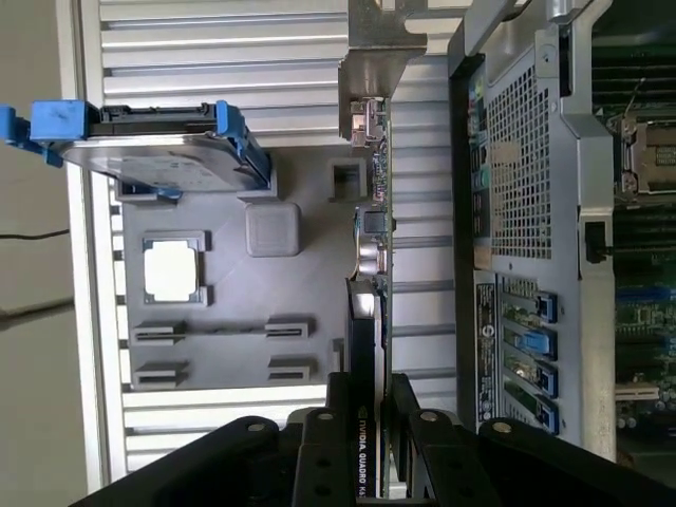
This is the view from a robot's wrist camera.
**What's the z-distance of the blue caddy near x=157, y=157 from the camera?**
23.7 centimetres

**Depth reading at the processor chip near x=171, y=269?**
34.4 centimetres

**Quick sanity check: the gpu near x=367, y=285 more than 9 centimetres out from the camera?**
Yes

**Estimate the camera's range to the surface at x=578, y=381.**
20.3 centimetres

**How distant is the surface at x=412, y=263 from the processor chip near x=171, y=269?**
20.4 centimetres

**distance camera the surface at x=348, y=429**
10.9 centimetres

